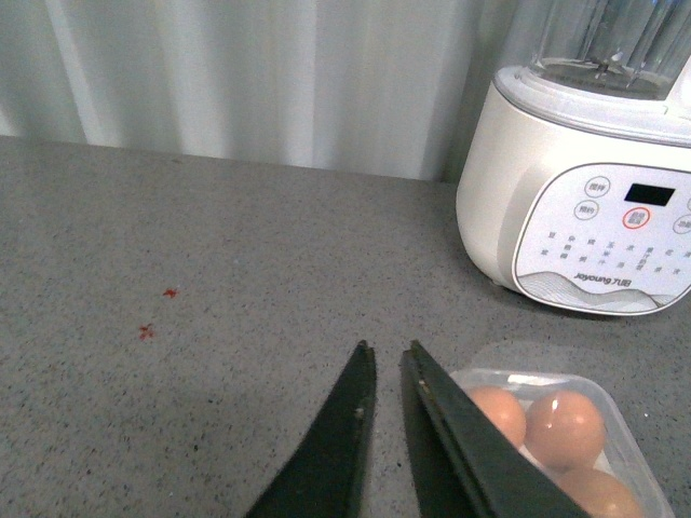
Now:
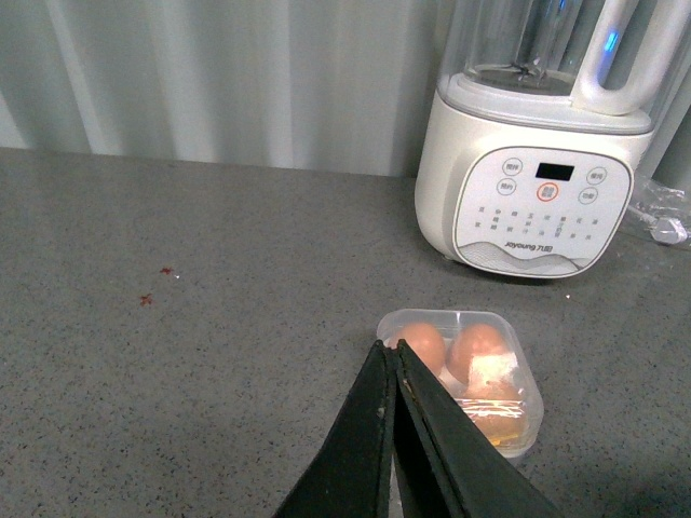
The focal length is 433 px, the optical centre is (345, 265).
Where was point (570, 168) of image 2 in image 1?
[669, 191]
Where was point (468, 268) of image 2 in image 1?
[522, 297]
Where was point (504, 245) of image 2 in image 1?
[574, 277]
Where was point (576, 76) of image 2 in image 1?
[674, 78]
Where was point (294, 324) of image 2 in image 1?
[325, 369]
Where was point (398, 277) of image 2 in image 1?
[443, 308]
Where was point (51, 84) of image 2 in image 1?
[41, 65]
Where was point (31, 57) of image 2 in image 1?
[18, 33]
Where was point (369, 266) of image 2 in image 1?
[408, 291]
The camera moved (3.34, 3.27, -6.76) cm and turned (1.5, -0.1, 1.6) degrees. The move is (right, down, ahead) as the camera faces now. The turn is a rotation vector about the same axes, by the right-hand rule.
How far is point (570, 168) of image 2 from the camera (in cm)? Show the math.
Same point in image 1: (669, 191)
Lens distortion: small
Without the rotation = (669, 191) rotated by (-1.5, 0.1, -1.6) degrees = (667, 194)
Shift in x = 667 - 570 = 97 px
Pixels from centre = 667 - 345 = 322 px
Depth = (focal length * move right - pixels from centre * move ahead) / shift = (433 * 3.34 - 322 * (-6.76)) / 97 = (1446.22 - (-2176.72)) / 97 = 3622.94 / 97 = 37.3 cm
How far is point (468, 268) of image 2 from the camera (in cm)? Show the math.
Same point in image 1: (522, 297)
Lens distortion: small
Without the rotation = (522, 297) rotated by (-1.5, 0.1, -1.6) degrees = (524, 303)
Shift in x = 524 - 468 = 56 px
Pixels from centre = 524 - 345 = 179 px
Depth = (focal length * move right - pixels from centre * move ahead) / shift = (433 * 3.34 - 179 * (-6.76)) / 56 = (1446.22 - (-1210.04)) / 56 = 2656.26 / 56 = 47.4 cm
